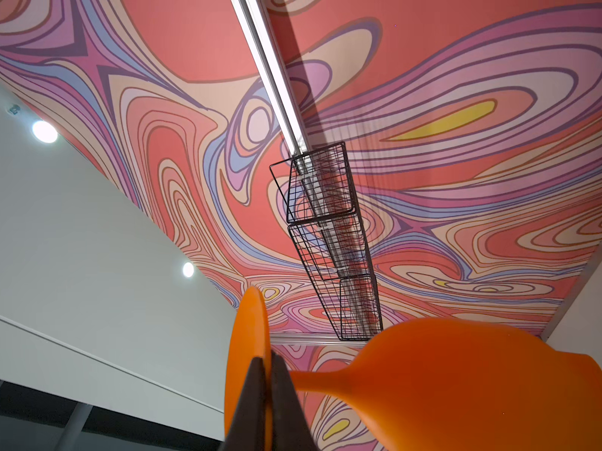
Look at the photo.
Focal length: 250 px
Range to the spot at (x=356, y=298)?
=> ~76.6 centimetres
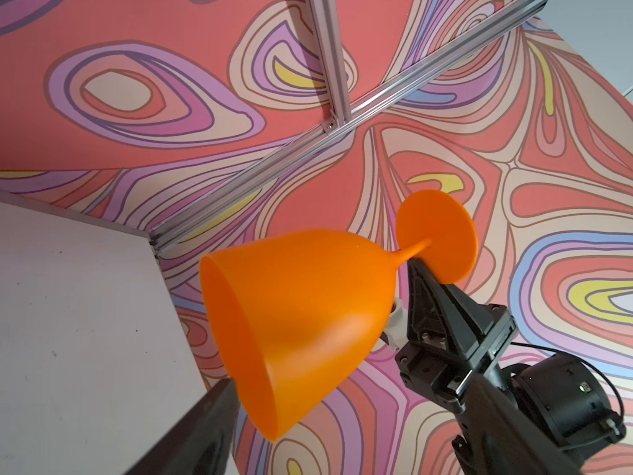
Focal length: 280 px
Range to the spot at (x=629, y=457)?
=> ~39.0 centimetres
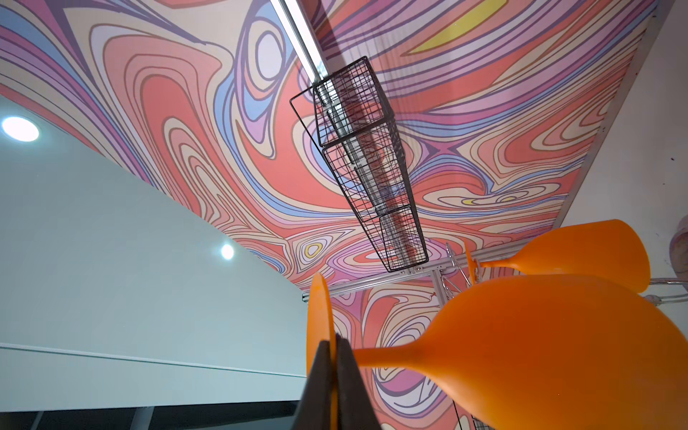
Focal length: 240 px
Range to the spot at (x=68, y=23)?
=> ~33.6 centimetres
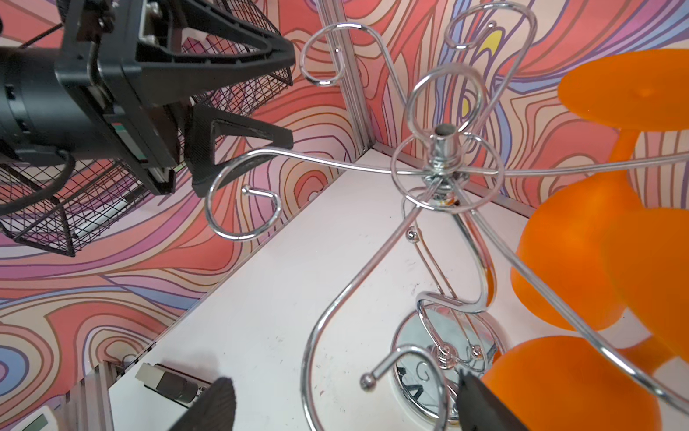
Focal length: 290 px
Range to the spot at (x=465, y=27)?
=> ~43.2 centimetres
